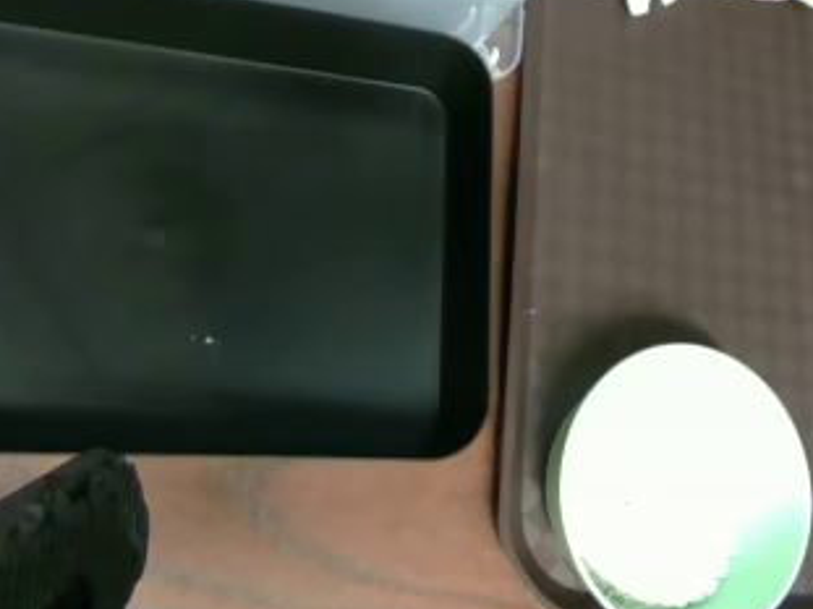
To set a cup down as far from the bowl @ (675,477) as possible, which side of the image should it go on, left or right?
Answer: left
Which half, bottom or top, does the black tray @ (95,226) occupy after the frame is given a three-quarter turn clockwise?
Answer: bottom
